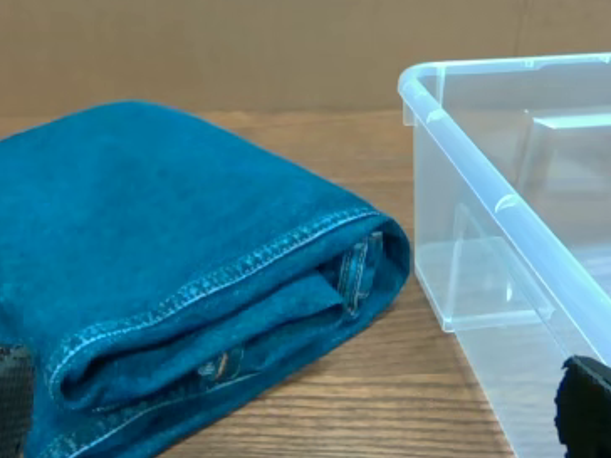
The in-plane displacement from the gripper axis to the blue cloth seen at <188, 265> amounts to 5 centimeters to the left and 9 centimeters down.
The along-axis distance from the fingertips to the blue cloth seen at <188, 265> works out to 16 centimeters.
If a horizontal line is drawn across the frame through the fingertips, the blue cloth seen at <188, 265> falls above it.
